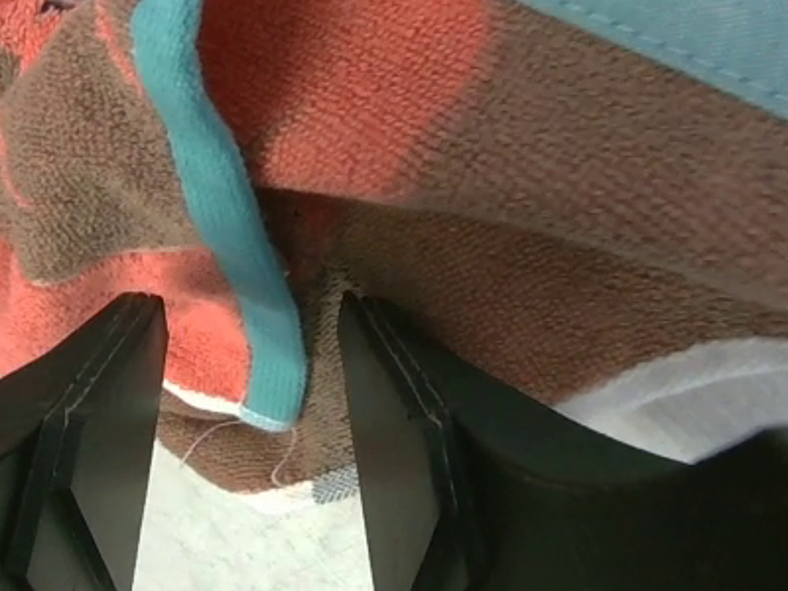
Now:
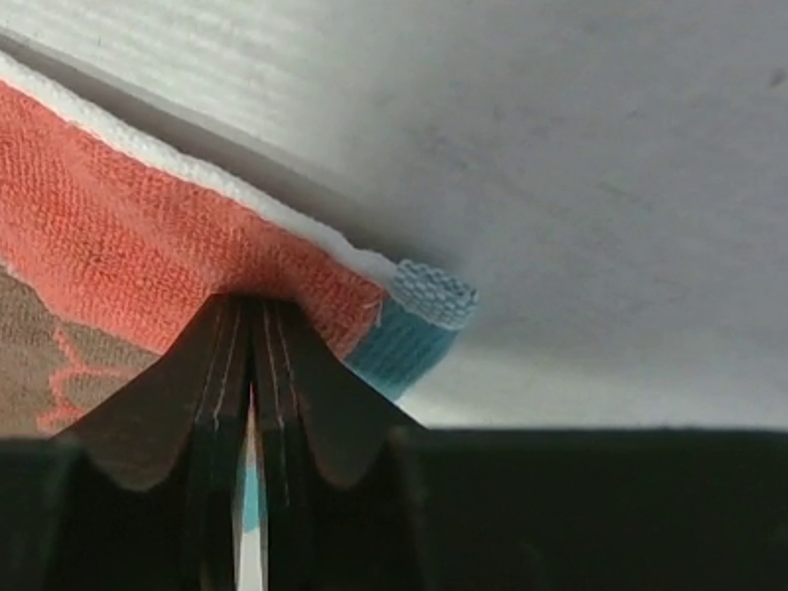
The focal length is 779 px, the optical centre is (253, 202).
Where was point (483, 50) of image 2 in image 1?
out of view
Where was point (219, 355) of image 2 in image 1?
on the gripper
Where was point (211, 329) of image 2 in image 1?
on the gripper
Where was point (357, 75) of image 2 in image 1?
out of view
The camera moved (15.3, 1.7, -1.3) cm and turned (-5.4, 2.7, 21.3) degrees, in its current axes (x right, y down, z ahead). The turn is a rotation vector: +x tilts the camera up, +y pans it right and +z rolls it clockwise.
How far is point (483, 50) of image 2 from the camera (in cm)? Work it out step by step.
Same point in image 1: out of view, so can't triangulate
Depth by eye: about 9.1 cm
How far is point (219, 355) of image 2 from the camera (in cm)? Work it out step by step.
Same point in image 1: it moves with the camera, so can't triangulate
Depth by eye: about 10.9 cm
